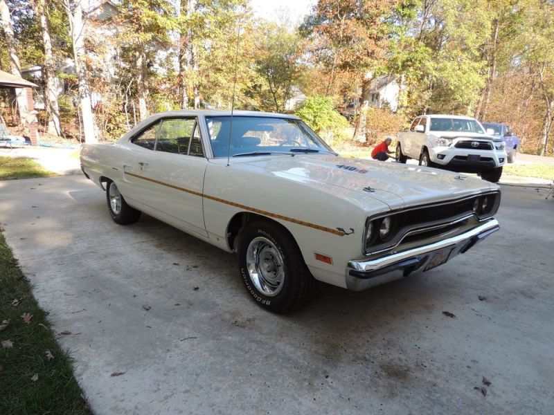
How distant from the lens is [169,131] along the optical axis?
4051 millimetres

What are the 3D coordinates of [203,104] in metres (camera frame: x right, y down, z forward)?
(-4.03, -5.67, 19.84)

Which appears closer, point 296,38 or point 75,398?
point 75,398

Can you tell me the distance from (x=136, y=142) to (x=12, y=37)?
16.8 m

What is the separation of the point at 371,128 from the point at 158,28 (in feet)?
42.3

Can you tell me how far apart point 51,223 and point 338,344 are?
4444 millimetres

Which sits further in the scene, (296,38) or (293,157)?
(296,38)

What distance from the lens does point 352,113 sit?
2297 cm

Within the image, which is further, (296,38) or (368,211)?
(296,38)

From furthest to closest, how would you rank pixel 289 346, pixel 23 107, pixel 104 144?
pixel 23 107, pixel 104 144, pixel 289 346

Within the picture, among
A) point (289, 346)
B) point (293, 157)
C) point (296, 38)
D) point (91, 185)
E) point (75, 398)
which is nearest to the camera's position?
point (75, 398)

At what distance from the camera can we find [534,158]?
19.0 m

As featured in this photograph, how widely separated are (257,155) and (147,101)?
15774mm

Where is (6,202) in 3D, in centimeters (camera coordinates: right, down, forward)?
(-451, -9, 601)

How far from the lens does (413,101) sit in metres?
26.0

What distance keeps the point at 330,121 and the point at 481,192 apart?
12794mm

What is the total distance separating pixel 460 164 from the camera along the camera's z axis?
929 centimetres

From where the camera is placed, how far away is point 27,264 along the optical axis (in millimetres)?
3625

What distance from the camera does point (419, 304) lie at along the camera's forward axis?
3.15 metres

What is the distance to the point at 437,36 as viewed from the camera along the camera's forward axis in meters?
24.7

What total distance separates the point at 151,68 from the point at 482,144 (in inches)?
611

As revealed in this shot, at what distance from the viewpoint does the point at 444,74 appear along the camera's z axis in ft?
75.2

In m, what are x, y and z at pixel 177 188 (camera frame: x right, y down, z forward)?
(-0.98, -0.19, 3.56)
